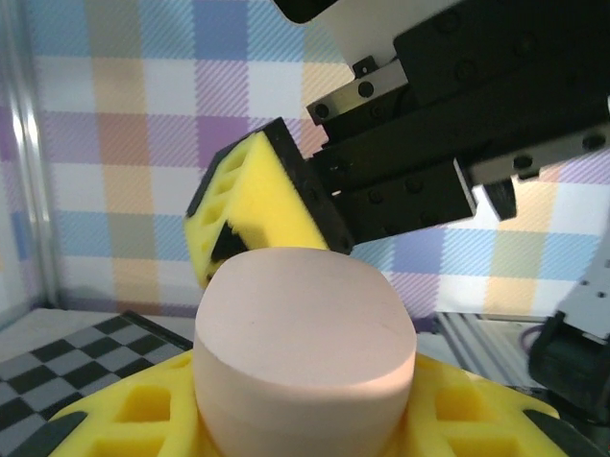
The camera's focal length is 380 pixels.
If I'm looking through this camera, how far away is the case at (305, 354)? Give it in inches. 2.2 in
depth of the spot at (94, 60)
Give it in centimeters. 61.5 cm
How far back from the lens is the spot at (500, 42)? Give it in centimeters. 10.8 cm
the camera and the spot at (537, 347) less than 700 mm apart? yep
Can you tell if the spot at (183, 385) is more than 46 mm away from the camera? yep
